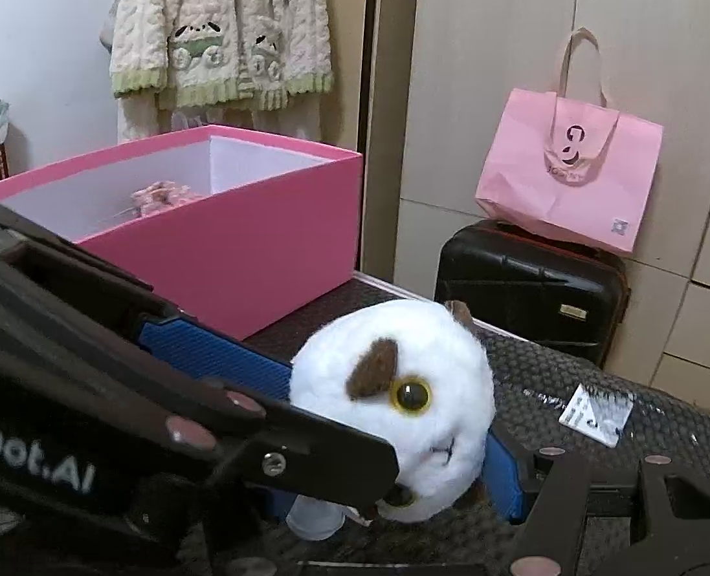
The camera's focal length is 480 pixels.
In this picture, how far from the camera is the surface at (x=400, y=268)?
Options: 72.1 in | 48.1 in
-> 48.1 in
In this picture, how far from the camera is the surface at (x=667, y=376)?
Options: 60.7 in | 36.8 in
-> 36.8 in
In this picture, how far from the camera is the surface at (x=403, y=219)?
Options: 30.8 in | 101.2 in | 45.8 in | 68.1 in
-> 45.8 in
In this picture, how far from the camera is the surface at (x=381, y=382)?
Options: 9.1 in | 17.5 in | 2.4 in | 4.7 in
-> 4.7 in
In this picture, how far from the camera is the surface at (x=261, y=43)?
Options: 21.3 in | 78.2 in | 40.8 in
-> 40.8 in
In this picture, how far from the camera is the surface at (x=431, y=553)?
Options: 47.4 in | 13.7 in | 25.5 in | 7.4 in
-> 7.4 in
